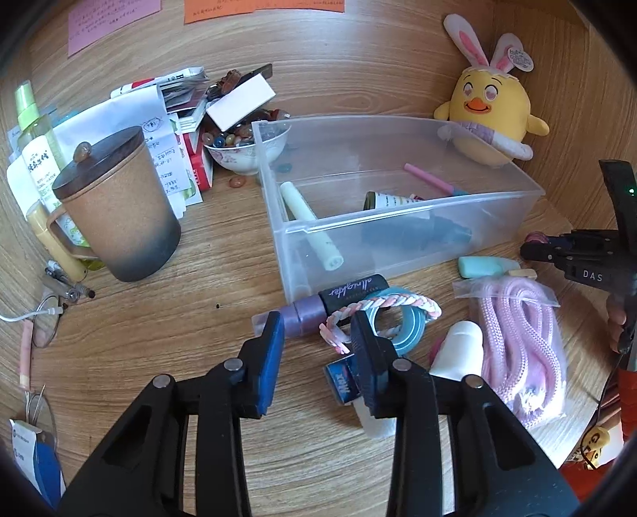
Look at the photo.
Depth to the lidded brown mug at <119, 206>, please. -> ~126 millimetres
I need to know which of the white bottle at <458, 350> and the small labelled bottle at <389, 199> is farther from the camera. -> the small labelled bottle
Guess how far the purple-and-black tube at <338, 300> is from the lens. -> ~143 millimetres
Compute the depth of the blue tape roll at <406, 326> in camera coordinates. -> ~131 millimetres
